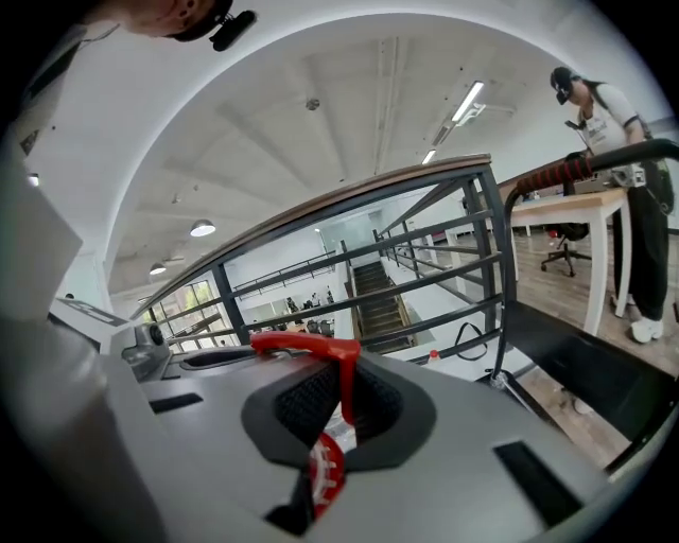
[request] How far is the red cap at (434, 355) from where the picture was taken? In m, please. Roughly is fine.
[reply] 0.5
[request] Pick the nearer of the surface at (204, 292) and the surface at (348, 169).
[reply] surface at (348, 169)
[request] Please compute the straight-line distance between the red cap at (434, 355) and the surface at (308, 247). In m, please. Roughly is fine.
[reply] 6.7
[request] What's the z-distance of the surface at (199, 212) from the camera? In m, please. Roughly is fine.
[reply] 3.8
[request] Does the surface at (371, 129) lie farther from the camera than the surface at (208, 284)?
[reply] No.
